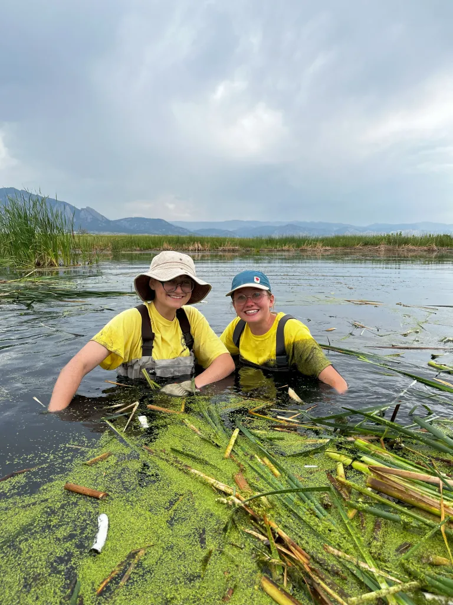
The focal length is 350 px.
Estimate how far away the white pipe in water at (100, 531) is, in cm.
172.4
